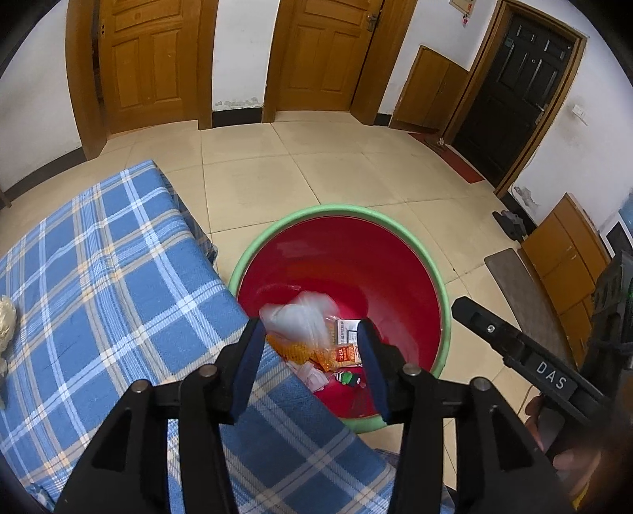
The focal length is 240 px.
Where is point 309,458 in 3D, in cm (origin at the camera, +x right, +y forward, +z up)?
(-0.3, 12.4, -13.3)

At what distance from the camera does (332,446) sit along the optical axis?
13.1 centimetres

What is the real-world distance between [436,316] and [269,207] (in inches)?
35.43

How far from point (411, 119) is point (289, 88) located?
3.887ft

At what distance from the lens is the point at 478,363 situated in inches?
30.05

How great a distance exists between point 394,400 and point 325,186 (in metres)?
1.207

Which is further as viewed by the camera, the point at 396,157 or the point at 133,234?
the point at 396,157

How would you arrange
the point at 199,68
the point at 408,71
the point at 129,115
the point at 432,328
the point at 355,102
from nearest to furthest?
the point at 432,328
the point at 199,68
the point at 129,115
the point at 408,71
the point at 355,102

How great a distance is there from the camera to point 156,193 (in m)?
0.232

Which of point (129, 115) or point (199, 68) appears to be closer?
point (199, 68)

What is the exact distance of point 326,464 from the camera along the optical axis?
0.122 m

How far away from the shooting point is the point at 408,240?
284mm

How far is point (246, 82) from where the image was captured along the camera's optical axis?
1.213 meters

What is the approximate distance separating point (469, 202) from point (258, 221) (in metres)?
1.471

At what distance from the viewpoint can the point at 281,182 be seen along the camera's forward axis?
1.147 meters

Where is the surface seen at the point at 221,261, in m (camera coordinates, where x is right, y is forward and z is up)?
(-0.334, 0.837, -0.001)

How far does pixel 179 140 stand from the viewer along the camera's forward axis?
1245 mm
